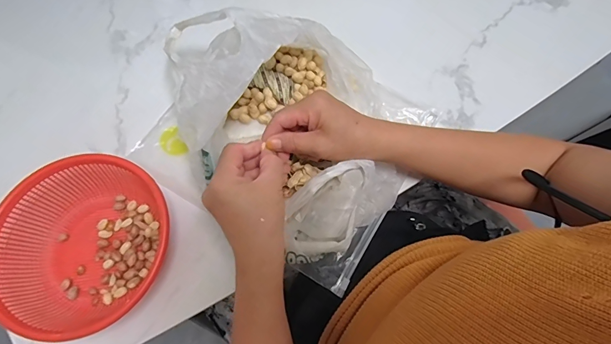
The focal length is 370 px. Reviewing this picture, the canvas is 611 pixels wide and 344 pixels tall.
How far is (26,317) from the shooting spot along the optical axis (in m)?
0.362

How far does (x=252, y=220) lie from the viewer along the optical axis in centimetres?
32.6

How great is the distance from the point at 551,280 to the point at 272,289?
8.21 inches

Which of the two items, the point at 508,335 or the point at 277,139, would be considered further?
the point at 277,139

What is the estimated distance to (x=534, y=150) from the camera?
366mm

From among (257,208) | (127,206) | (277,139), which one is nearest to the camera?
(257,208)

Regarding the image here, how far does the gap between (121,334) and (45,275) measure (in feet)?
0.366

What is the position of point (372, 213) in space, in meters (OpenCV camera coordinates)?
(0.074, 0.046, 0.398)

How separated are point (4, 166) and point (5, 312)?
19.8 centimetres

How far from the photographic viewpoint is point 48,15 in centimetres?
55.2

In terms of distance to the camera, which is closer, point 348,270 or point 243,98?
point 348,270

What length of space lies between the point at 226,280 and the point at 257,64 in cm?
23.5

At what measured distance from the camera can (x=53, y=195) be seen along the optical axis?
0.421 m

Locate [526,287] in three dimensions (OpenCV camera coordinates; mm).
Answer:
(142, 74, 228)

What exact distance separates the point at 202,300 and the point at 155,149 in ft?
0.616

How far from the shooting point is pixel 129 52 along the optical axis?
515 millimetres

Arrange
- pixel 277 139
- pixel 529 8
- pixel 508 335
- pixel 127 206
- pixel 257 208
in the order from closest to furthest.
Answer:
pixel 508 335 < pixel 257 208 < pixel 277 139 < pixel 127 206 < pixel 529 8

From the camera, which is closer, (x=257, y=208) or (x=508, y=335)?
(x=508, y=335)

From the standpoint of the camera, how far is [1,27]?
554 mm

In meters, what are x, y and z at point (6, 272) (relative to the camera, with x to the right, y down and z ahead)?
(-0.300, 0.101, 0.380)

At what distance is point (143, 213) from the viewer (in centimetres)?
42.4

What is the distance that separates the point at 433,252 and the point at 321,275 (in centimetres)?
11.8

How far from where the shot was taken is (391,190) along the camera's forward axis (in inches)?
15.79
